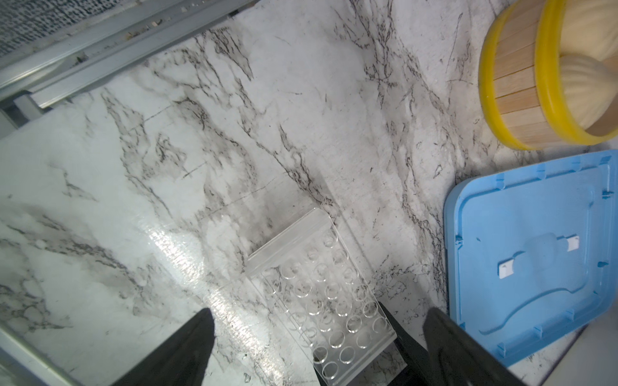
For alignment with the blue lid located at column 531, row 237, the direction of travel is right.
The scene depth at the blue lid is 29.2 cm.
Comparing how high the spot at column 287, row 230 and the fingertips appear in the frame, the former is higher.
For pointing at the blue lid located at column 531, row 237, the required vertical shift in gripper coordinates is down.
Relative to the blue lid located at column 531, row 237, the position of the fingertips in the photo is lower.
